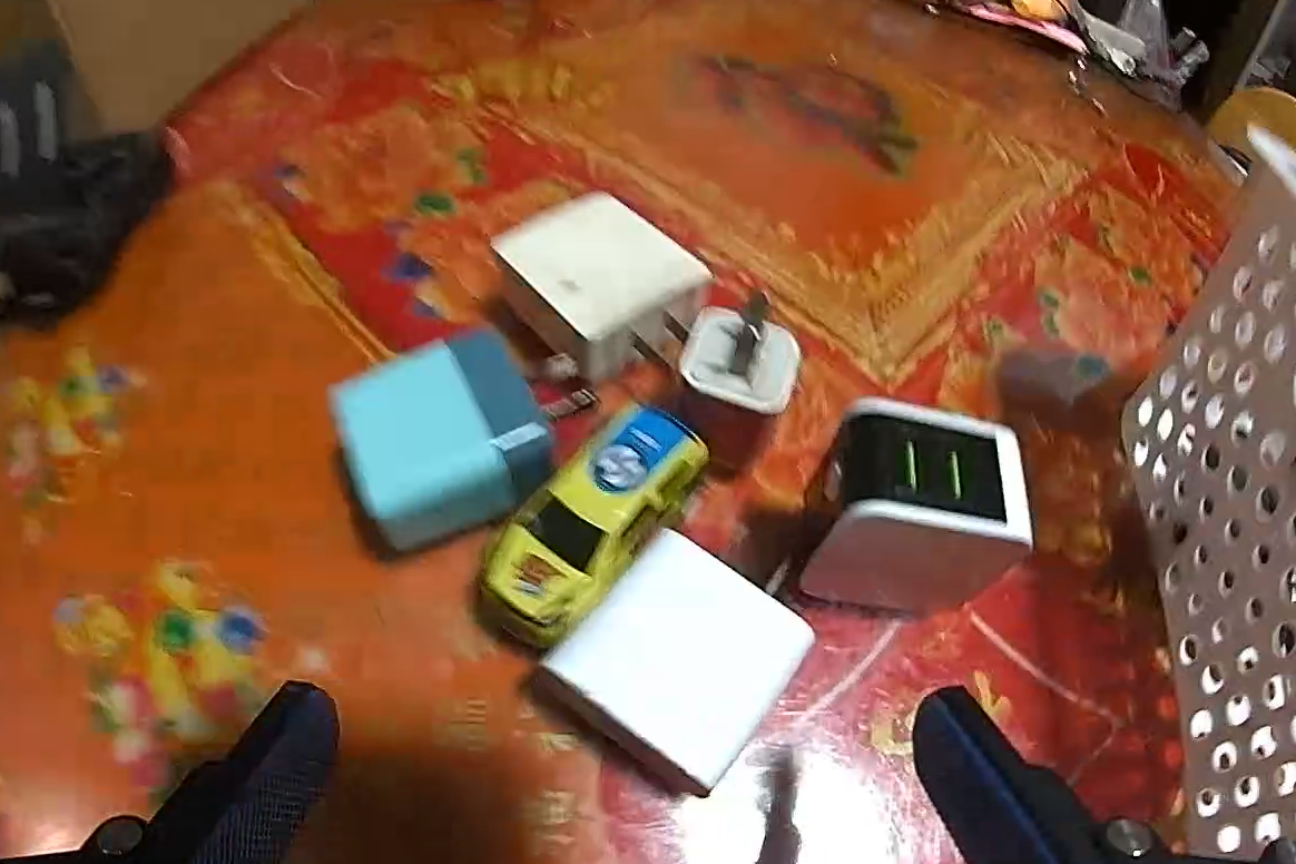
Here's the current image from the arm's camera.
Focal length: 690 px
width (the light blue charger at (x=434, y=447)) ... 4.8cm
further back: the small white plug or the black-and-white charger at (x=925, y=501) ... the small white plug
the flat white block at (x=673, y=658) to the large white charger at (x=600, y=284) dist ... 10.7cm
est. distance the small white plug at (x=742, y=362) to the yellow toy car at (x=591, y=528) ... 5.5cm
